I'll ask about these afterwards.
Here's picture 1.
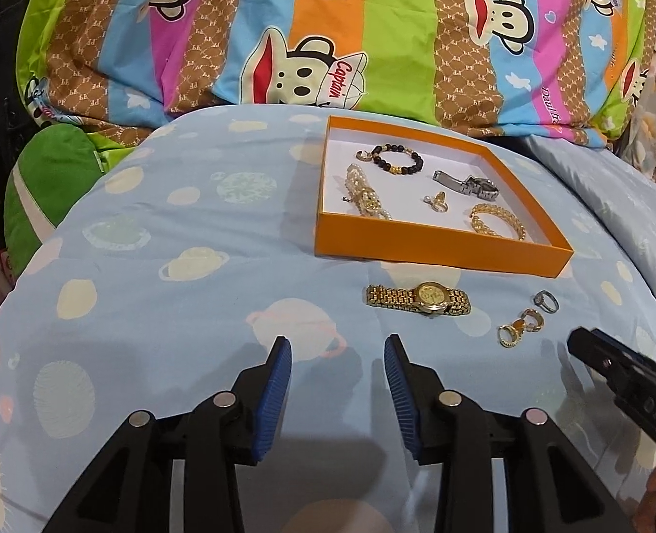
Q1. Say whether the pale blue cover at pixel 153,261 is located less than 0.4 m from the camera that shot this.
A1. yes

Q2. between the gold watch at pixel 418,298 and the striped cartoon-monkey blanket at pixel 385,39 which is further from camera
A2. the striped cartoon-monkey blanket

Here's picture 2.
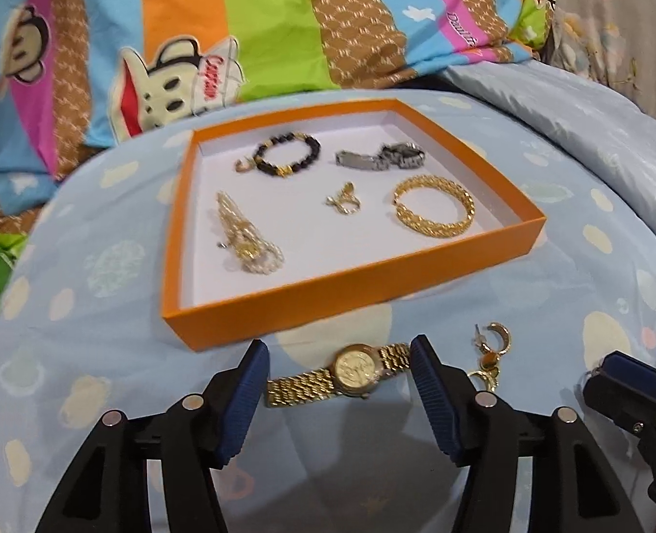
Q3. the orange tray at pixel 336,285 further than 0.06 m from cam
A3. yes

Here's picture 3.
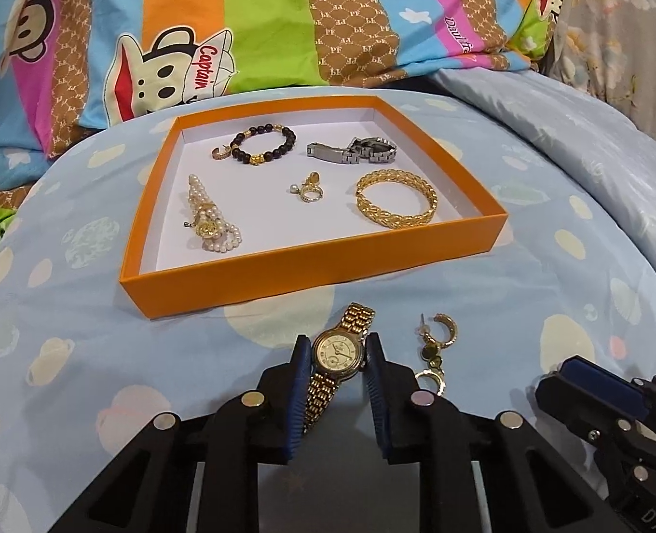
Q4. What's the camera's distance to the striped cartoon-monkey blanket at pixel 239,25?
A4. 0.330 m

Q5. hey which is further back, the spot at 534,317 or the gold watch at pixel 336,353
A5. the spot at 534,317

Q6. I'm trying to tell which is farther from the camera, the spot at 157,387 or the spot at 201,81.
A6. the spot at 201,81

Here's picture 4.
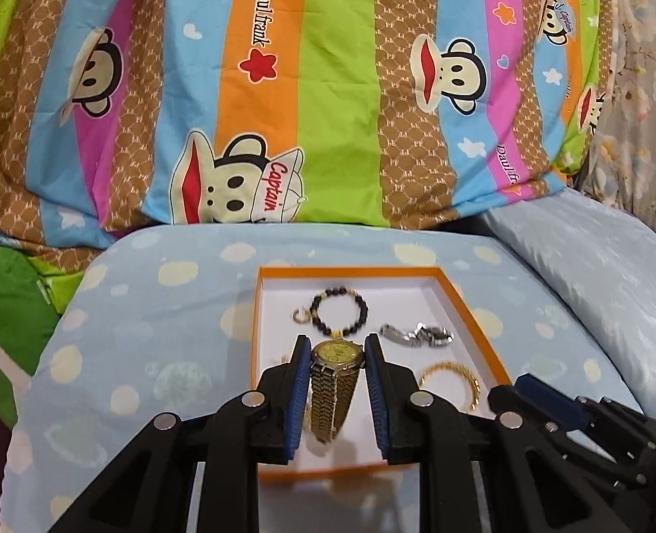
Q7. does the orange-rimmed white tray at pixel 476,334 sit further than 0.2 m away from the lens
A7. yes

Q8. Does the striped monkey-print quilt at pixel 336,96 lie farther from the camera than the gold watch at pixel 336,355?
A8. yes

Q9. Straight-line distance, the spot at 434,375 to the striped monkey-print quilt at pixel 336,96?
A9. 0.450 m

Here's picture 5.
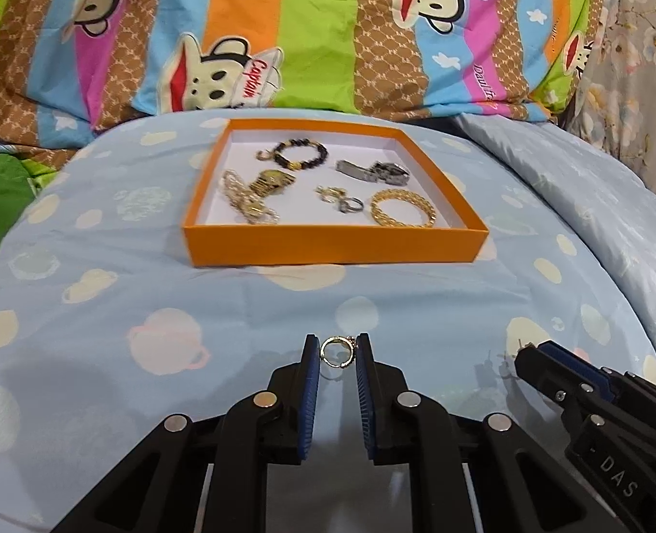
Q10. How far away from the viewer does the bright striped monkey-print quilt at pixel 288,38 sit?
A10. 0.405 m

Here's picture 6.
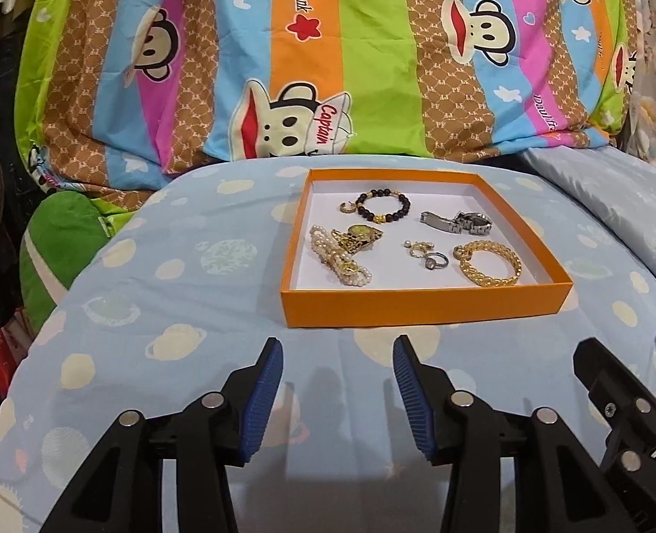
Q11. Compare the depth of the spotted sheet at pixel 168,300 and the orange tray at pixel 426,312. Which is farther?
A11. the spotted sheet

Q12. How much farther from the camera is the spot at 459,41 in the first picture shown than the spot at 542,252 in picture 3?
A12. 0.263 m

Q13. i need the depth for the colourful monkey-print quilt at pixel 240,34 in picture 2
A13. 0.333 m

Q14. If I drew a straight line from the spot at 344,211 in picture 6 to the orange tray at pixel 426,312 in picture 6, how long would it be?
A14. 0.161 m

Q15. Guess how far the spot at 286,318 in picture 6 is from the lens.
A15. 0.182 m

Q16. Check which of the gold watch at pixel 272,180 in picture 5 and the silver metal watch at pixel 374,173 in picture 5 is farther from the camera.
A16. the silver metal watch

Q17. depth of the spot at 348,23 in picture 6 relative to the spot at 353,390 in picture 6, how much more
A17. 0.286 m

